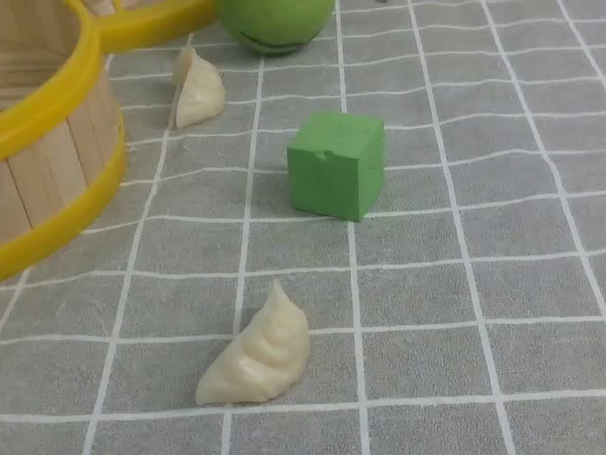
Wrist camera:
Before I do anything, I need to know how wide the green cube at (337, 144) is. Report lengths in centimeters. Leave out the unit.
4.5
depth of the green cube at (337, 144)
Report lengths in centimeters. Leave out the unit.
36.0
